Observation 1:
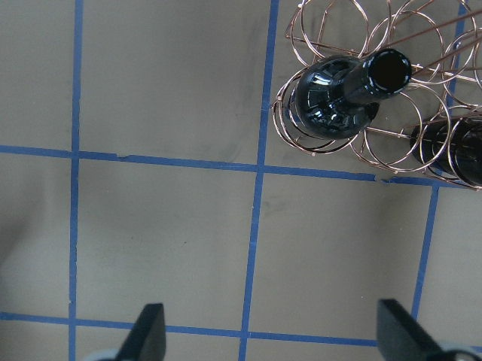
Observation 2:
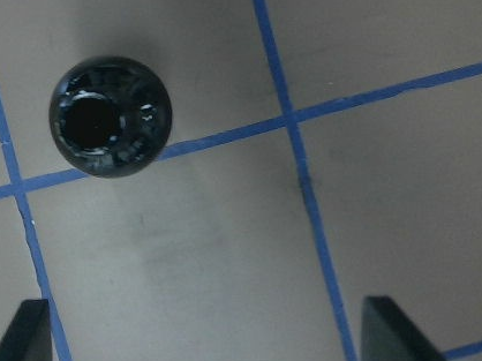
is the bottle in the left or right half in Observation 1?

Right.

